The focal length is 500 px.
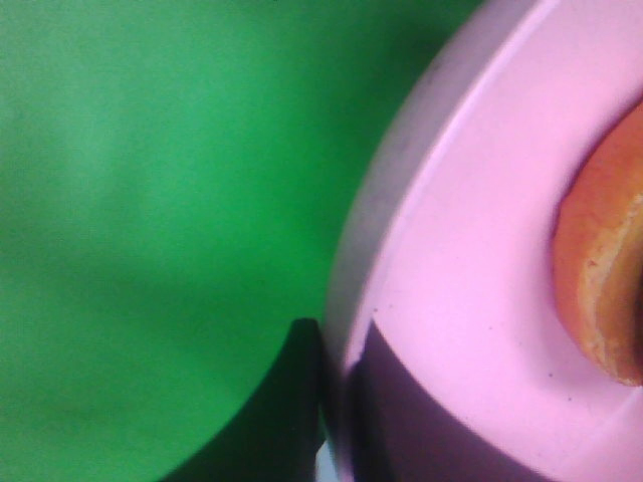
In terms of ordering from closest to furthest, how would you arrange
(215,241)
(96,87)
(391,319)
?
(391,319), (96,87), (215,241)

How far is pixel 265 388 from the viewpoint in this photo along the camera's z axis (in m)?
0.09

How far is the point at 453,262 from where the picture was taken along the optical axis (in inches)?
4.95

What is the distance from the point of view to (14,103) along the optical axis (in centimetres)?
16.5

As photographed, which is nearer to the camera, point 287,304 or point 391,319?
point 391,319

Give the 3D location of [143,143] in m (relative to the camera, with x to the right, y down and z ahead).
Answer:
(-0.066, -0.030, 0.187)

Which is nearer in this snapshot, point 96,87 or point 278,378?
point 278,378

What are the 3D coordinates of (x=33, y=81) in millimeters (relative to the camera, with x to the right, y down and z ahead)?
(-94, -46, 165)

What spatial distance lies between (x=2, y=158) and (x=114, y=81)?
44 millimetres

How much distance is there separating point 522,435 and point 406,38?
16.5cm

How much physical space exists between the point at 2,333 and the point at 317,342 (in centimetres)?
14.7

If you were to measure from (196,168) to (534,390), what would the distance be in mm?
142

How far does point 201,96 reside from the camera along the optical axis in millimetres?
191

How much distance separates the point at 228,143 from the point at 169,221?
0.129ft

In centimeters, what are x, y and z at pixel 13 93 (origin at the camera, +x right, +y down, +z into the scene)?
(-10.0, -4.2, 16.4)

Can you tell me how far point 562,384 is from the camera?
15.6 cm

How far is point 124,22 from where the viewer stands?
0.563 ft

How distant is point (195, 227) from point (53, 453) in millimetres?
114

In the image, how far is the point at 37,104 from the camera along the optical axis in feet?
0.55

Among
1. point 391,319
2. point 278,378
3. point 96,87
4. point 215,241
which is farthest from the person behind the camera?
point 215,241

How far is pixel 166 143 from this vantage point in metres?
0.19

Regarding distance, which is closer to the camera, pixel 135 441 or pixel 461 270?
pixel 461 270

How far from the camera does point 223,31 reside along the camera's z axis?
18.7 cm
